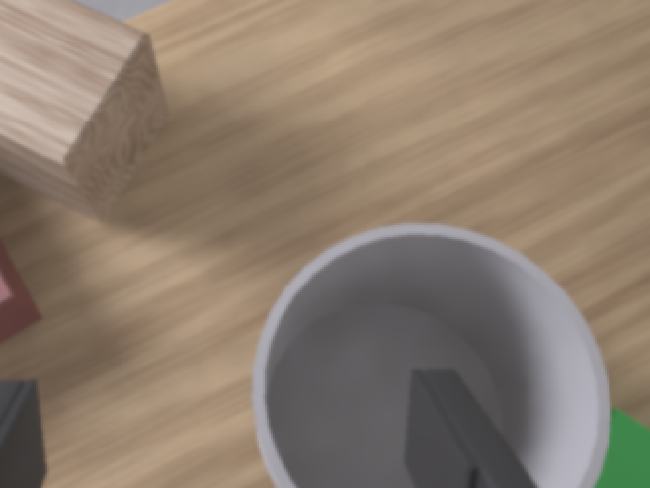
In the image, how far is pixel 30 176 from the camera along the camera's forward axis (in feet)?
0.813

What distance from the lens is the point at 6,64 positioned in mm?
223

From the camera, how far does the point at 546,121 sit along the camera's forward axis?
293 millimetres

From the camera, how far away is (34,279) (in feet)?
0.834

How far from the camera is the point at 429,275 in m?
0.222

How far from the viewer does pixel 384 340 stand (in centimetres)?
25.4

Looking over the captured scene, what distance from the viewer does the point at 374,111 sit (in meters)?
0.289

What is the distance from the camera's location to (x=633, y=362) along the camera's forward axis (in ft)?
0.862

